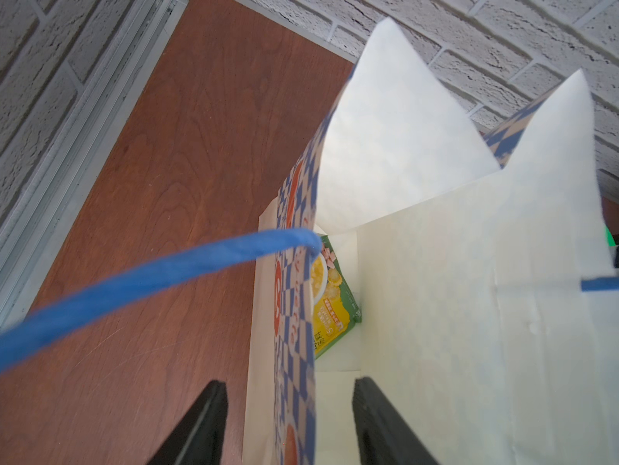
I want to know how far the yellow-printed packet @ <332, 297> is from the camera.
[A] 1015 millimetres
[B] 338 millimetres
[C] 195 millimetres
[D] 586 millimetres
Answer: B
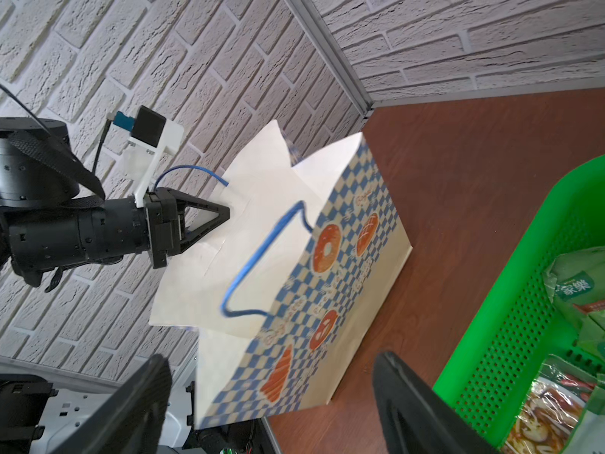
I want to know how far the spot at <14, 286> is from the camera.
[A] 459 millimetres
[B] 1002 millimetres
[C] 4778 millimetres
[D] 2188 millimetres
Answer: A
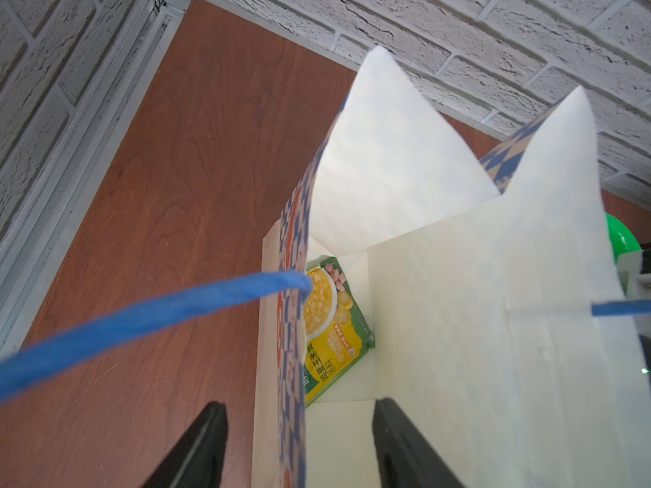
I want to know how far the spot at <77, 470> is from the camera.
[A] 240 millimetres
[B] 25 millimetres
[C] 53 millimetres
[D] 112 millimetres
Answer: A
